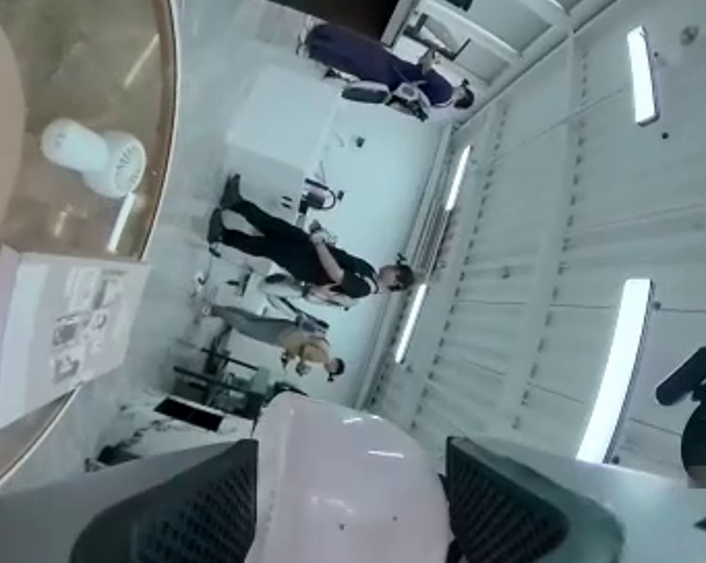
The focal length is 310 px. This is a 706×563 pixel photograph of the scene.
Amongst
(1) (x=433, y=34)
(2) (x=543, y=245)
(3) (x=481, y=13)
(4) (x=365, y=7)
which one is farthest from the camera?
(1) (x=433, y=34)

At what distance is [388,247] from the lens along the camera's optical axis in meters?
5.48

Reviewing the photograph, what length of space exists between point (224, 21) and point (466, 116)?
5667 millimetres

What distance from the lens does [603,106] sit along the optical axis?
2520 mm

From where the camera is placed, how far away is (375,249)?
17.816 feet

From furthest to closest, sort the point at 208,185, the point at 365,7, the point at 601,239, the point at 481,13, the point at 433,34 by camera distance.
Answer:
the point at 433,34 > the point at 481,13 > the point at 601,239 > the point at 208,185 > the point at 365,7

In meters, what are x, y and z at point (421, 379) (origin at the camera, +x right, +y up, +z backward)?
(0.948, -1.366, -4.170)

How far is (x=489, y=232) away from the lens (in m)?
4.02

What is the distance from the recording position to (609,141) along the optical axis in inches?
93.41

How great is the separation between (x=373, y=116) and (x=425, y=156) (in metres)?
1.24

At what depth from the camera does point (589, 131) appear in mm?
2675

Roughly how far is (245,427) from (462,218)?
405.6cm

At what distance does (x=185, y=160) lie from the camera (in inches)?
56.60

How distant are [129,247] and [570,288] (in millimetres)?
3034

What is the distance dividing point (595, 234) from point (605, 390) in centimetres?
147.5

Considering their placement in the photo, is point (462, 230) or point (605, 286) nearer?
point (605, 286)

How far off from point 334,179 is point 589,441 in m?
5.06

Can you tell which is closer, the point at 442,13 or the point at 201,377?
the point at 201,377

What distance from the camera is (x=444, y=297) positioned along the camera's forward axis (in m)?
4.40

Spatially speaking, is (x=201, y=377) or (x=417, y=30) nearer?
(x=201, y=377)

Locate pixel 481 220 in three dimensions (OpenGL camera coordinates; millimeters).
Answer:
(1873, 899, -4349)

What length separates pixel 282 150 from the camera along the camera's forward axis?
6.333 ft

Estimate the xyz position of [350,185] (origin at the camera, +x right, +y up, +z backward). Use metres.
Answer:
(-0.037, 1.705, -5.401)
